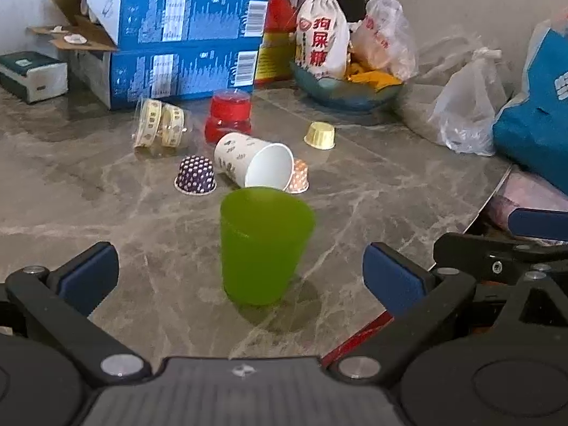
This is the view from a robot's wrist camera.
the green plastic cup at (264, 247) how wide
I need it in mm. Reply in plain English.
That'd be about 66mm.
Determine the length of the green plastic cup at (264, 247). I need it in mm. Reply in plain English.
Roughly 102mm.
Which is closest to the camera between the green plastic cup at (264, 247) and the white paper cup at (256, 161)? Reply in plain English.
Looks like the green plastic cup.
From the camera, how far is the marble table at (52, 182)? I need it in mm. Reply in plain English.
Maybe 444mm.
